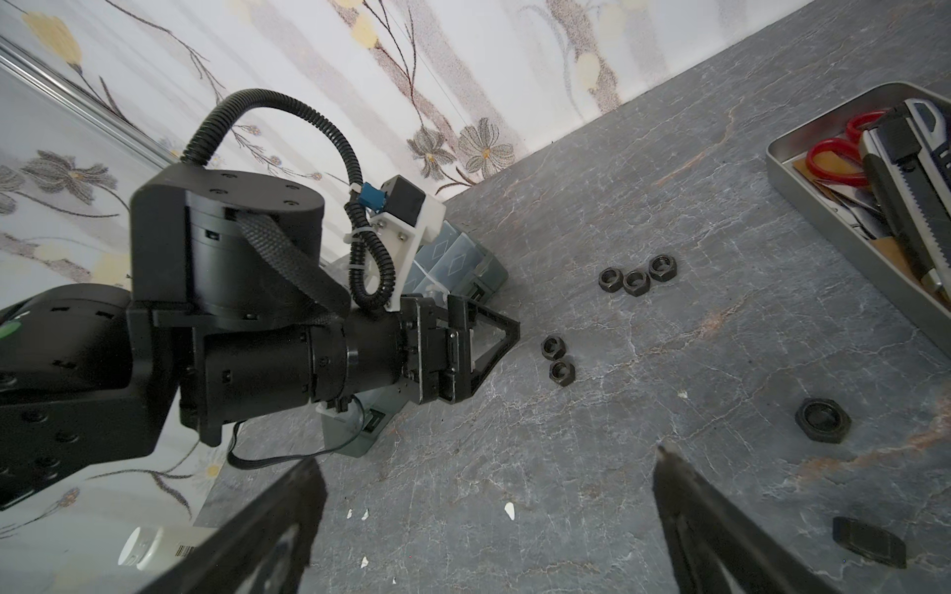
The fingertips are 0.19 metres off the table.
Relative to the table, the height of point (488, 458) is 0.00 metres.
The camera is 0.28 metres above the table.
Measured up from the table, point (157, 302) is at 0.27 metres.
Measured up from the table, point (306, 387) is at 0.19 metres.
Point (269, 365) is 0.21 metres above the table.
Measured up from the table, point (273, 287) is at 0.24 metres.
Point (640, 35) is 0.05 metres above the table.
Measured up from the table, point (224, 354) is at 0.23 metres.
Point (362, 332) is 0.18 metres above the table.
